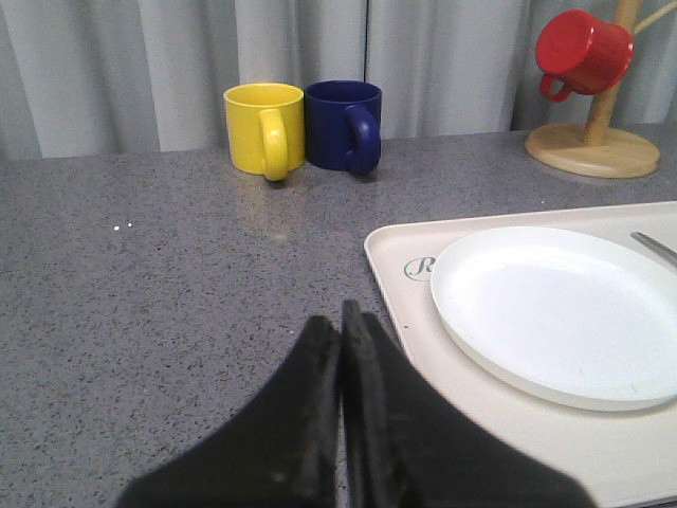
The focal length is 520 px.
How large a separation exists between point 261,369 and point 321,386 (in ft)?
0.85

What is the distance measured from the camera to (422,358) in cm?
34.1

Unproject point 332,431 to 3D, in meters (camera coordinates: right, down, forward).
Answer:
(-0.001, 0.036, 0.094)

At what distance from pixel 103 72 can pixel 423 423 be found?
649 millimetres

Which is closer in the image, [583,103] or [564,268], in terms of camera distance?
[564,268]

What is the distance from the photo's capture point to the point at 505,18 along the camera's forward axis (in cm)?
62.1

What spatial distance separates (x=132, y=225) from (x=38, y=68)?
237 mm

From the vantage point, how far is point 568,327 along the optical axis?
363 millimetres

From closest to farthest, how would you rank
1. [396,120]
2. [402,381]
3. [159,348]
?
[402,381] < [159,348] < [396,120]

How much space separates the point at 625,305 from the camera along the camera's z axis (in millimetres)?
382

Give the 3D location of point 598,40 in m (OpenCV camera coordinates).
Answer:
(0.250, -0.183, 0.505)

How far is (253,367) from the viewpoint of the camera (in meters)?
0.33

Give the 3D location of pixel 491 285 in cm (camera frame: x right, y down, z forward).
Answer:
(11.8, 4.3, 40.5)

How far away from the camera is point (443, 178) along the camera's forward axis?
579 mm

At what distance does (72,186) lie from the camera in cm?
56.0

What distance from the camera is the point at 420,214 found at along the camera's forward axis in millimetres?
508

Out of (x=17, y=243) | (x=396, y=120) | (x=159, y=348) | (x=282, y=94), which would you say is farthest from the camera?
(x=396, y=120)

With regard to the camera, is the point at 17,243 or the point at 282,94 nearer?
the point at 17,243

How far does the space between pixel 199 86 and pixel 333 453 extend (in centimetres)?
59.2

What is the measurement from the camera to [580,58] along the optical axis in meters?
0.51

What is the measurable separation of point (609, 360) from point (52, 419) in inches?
13.45

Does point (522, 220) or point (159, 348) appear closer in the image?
point (159, 348)

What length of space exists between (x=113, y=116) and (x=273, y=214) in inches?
11.02
